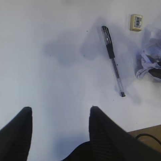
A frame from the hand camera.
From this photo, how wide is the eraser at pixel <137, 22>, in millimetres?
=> 25 millimetres.
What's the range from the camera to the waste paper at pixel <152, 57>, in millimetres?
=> 338 millimetres.
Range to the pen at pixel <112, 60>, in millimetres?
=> 345 millimetres.
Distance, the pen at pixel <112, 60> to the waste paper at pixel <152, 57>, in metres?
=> 0.08 metres.
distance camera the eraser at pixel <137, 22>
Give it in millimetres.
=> 349 millimetres.
